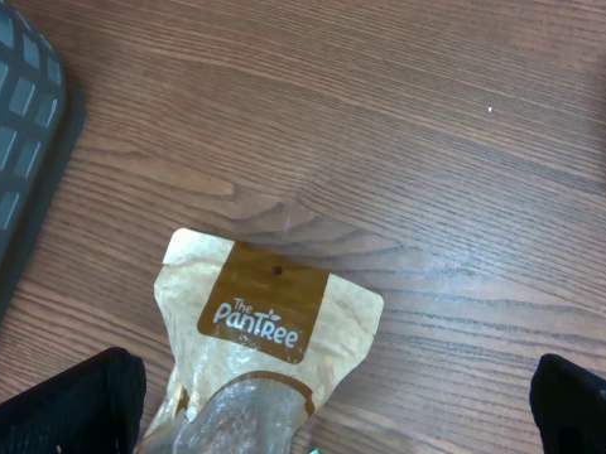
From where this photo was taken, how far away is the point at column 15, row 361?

I'd estimate 0.318 meters.

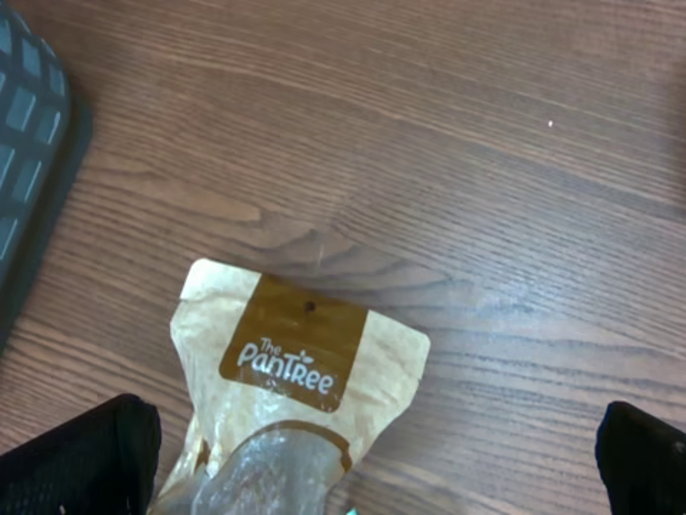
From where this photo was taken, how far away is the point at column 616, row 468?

I'd estimate 0.085 meters.

